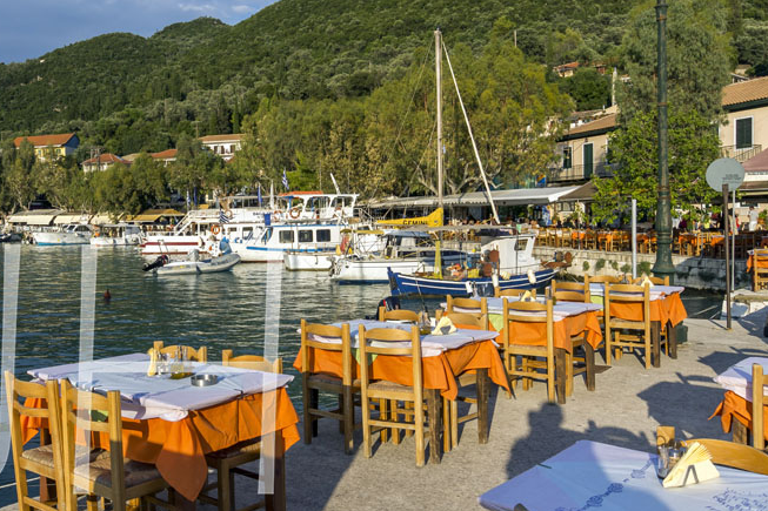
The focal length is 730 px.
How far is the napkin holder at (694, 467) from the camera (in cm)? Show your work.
Edge pixels: (662, 485), (718, 471)
True size ~ 24.3 cm
Size in pixels = sqrt((718 - 662)**2 + (485 - 471)**2) = 58 px
Depth = focal length * true size / size in pixels = 730 * 24.3 / 58 = 305.8 cm
